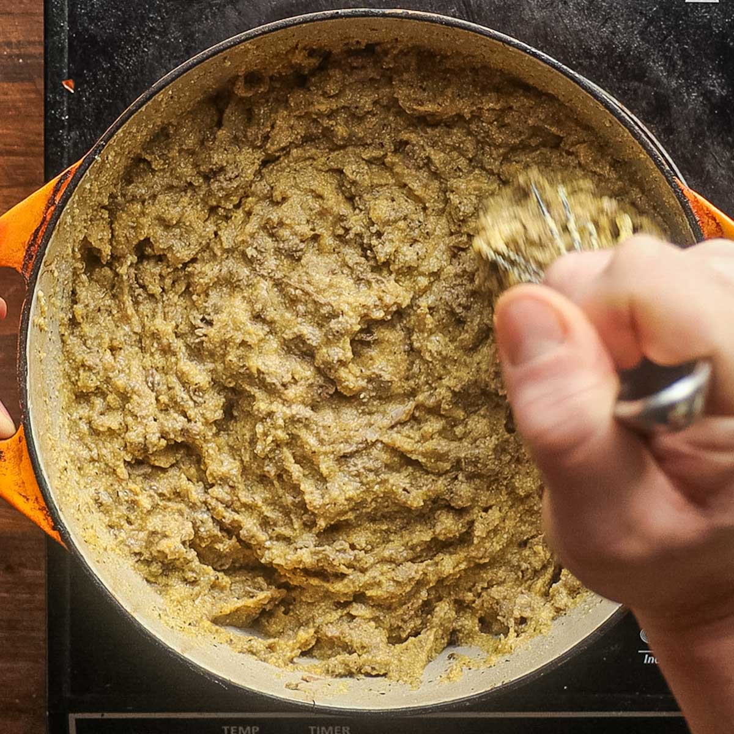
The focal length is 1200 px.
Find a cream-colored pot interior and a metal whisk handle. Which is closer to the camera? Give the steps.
Cream-colored pot interior: pixel (57, 295), depth ~ 47.8 cm
Metal whisk handle: pixel (663, 396), depth ~ 29.8 cm
Compare the depths: 29.8 < 47.8
Closer: metal whisk handle
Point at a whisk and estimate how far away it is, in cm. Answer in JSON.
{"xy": [579, 228], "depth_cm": 43.9}
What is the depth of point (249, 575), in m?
0.515
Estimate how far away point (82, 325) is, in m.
0.492
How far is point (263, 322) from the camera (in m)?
0.505
